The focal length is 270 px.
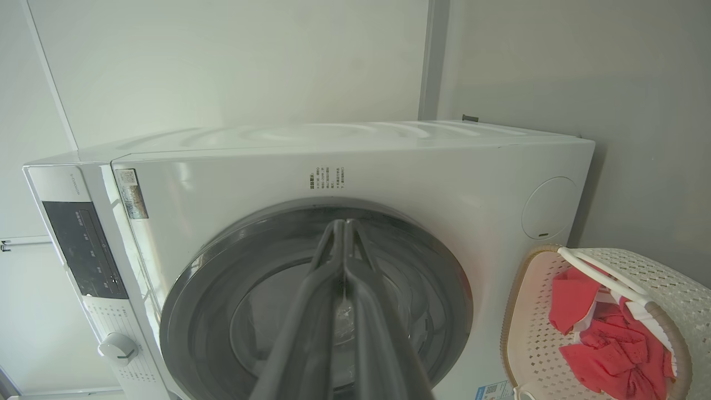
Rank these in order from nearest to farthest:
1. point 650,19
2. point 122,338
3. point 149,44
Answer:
point 650,19 → point 122,338 → point 149,44

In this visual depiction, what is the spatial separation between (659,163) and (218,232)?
61.4 centimetres

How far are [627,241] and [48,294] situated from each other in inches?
64.33

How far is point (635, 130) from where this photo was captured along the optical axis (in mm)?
379

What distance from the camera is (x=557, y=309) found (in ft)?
1.40

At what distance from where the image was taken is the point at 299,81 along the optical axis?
84.5 centimetres

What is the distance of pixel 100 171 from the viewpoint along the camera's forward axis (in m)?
0.34

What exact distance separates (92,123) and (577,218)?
127.3cm

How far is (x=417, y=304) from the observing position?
46.5cm

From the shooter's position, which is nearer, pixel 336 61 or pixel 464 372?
pixel 464 372

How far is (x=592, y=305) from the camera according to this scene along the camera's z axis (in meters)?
0.39

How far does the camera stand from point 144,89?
786 mm

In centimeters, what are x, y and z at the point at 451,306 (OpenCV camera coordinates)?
(16.0, 14.1, 45.8)

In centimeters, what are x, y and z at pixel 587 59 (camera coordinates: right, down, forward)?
(38.5, -27.2, 43.7)

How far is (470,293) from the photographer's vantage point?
1.529 ft

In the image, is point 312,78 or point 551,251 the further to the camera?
point 312,78

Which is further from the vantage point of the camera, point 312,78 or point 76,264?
point 312,78

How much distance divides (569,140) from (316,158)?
0.40 metres

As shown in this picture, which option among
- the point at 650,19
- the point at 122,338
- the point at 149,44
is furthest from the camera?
the point at 149,44

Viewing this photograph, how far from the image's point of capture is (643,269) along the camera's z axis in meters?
0.32

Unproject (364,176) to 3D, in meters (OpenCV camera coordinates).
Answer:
(0.012, -0.064, 0.384)

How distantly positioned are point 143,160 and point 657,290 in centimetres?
61.5

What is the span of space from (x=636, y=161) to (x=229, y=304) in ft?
2.11
